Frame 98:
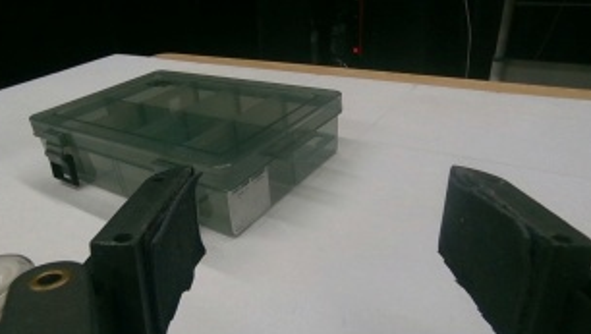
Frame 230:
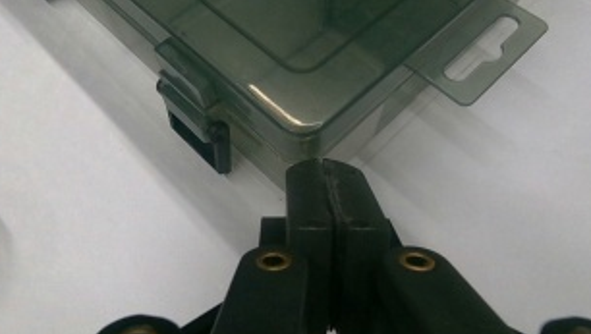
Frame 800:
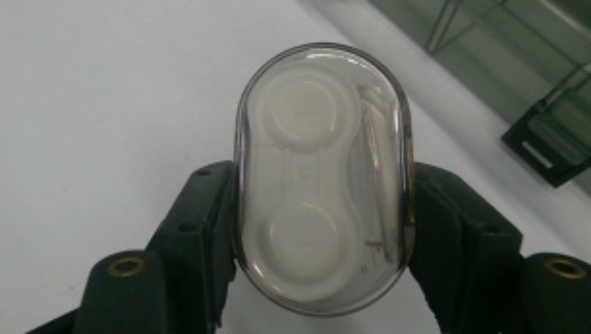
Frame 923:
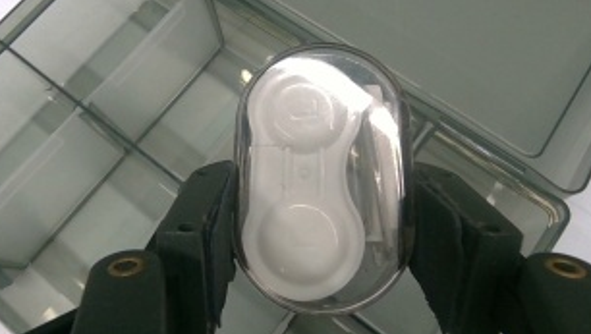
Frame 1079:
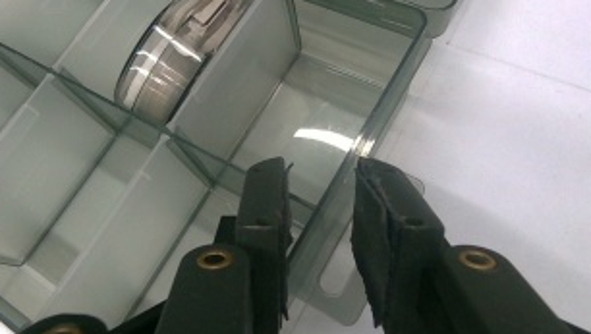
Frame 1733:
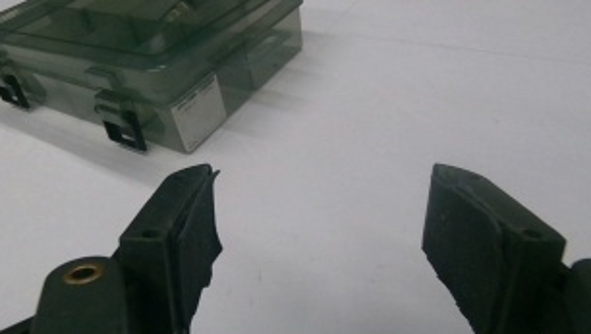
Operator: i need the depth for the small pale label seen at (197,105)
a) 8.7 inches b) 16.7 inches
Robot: a
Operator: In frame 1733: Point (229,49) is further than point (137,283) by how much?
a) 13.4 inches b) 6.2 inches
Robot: b
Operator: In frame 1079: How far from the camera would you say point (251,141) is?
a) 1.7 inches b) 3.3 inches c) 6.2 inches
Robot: c
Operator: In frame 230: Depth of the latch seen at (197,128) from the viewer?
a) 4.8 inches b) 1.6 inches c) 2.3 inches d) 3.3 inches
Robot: a
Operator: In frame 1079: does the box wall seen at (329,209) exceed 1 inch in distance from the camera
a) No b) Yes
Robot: b
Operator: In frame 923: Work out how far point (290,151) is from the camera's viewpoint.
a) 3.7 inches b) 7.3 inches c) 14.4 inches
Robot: a
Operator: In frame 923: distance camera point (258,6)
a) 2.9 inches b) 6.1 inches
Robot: b
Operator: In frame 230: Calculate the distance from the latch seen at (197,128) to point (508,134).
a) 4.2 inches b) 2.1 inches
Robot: a
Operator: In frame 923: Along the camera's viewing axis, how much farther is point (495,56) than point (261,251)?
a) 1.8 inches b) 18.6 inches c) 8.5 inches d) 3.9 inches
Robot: d
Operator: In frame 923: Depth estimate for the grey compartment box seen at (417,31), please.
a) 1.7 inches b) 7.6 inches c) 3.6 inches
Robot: b
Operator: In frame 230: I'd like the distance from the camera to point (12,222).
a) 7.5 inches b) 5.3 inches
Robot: b
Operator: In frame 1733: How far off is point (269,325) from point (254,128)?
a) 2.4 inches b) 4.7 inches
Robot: b
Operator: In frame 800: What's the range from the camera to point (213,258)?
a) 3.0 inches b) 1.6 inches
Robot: a
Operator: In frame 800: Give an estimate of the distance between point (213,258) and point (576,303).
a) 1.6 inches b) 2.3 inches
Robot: b
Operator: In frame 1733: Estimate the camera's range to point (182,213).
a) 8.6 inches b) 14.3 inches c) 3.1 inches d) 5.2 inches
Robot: c
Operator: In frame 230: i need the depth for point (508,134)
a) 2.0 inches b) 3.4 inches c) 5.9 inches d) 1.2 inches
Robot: c
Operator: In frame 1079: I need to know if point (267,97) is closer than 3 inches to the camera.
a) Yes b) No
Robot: b
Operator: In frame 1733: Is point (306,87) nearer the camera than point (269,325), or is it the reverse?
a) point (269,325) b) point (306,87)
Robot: a
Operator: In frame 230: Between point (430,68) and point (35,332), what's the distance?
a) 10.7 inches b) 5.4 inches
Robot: b
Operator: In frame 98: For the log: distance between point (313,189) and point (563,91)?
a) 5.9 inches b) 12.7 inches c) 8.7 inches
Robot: b
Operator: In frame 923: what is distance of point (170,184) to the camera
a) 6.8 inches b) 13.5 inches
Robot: a
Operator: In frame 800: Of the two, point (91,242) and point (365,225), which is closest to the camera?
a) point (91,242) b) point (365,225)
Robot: b
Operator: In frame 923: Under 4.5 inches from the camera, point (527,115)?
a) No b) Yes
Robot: a
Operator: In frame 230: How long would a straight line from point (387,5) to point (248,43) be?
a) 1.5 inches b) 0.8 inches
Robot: a
